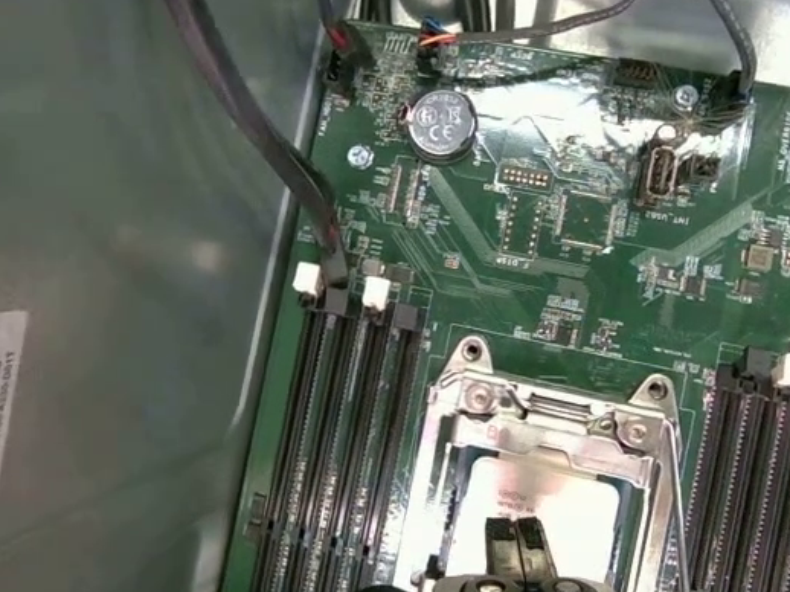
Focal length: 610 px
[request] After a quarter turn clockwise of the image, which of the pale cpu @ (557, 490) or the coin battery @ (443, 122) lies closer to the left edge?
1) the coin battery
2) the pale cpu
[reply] 2)
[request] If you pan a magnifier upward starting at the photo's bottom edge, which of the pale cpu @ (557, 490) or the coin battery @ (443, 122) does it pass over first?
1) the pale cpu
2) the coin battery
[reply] 1)
